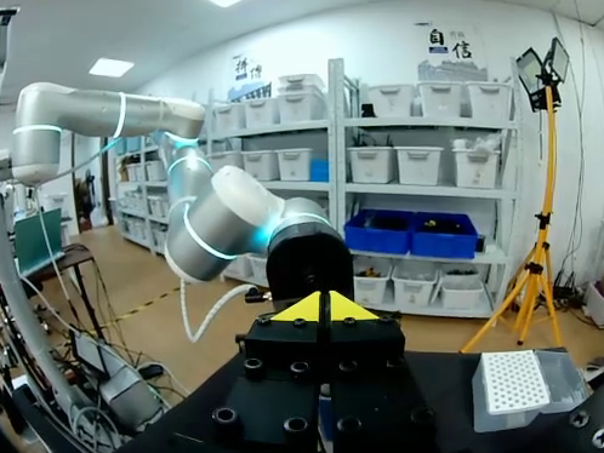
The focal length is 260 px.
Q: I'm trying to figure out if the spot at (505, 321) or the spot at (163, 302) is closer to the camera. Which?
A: The spot at (505, 321) is in front.
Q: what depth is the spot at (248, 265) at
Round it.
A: 2.2 m or so.
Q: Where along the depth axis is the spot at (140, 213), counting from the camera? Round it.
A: Approximately 3.0 m.
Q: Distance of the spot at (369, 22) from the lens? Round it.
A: The spot at (369, 22) sits about 1.7 m away.
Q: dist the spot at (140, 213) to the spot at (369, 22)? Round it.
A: 3.5 m
